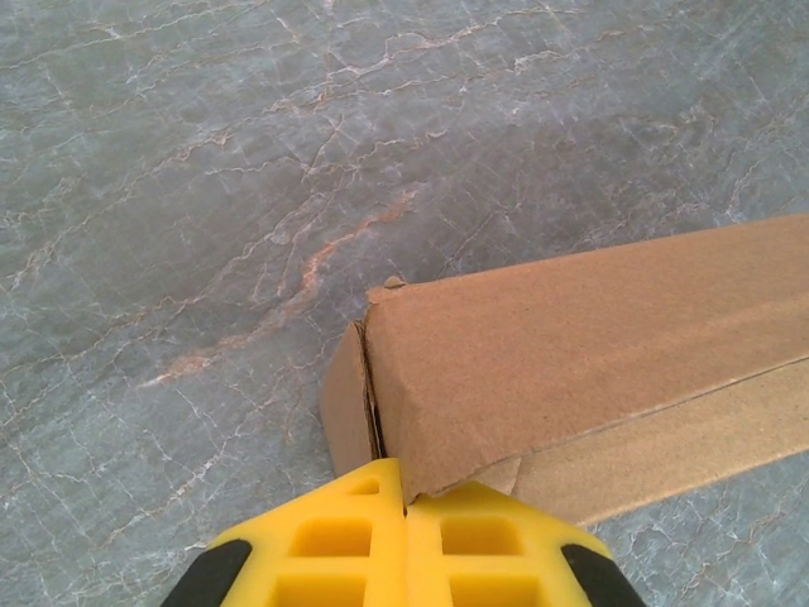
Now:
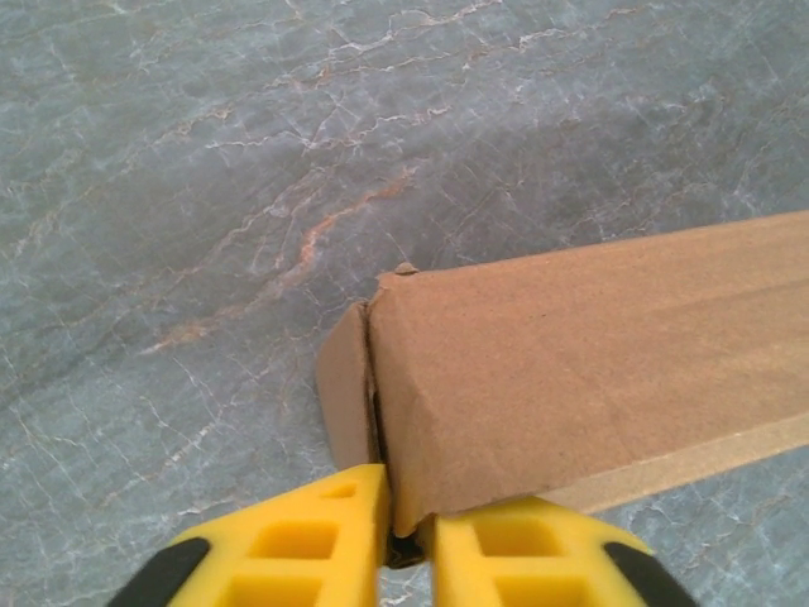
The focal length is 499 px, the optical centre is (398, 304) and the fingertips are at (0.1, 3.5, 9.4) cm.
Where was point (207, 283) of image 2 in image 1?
[209, 313]
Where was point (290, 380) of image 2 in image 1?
[294, 409]
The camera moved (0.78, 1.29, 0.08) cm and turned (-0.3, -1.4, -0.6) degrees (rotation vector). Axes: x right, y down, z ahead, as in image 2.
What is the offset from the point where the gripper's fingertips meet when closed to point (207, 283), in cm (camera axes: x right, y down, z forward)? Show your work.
In image 1: (209, 313)
Lens distortion: small
With the camera's turn undone = (209, 313) rotated by (0.3, 1.4, 0.6) degrees = (223, 308)
Shift in y = 308 - 283 = 25 px
Pixels from centre = 308 - 304 = 4 px
Depth = (focal length · move down - pixels from centre · move ahead) / shift = (499 · 1.29 - 4 · 0.08) / 25 = (643.71 - 0.32) / 25 = 643.39 / 25 = 25.7 cm
Right of the camera = (x - centre x) · depth / focal length = (207 - 398) · 25.7 / 499 = -9.8 cm
Down from the camera = (y - centre y) · depth / focal length = (283 - 304) · 25.7 / 499 = -1.1 cm
From the fingertips = (right, down, depth) - fingertips = (-9.8, -1.1, 25.7) - (0.1, 3.5, 9.4) = (-9.9, -4.6, 16.3) cm
If I closed now, would that point be between the fingertips? no
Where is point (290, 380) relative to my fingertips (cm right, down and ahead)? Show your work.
In image 1: (294, 409)
Lens distortion: small
With the camera's turn undone = (294, 409) rotated by (0.3, 1.4, 0.6) degrees = (306, 405)
Shift in y = 405 - 380 = 25 px
Pixels from centre = 405 - 304 = 101 px
Depth = (focal length · move down - pixels from centre · move ahead) / shift = (499 · 1.29 - 101 · 0.08) / 25 = (643.71 - 8.08) / 25 = 635.63 / 25 = 25.4 cm
Right of the camera = (x - centre x) · depth / focal length = (290 - 398) · 25.4 / 499 = -5.5 cm
Down from the camera = (y - centre y) · depth / focal length = (380 - 304) · 25.4 / 499 = 3.9 cm
From the fingertips = (right, down, depth) - fingertips = (-5.5, 3.9, 25.4) - (0.1, 3.5, 9.4) = (-5.6, 0.4, 16.0) cm
If I closed now, would that point be between the fingertips? no
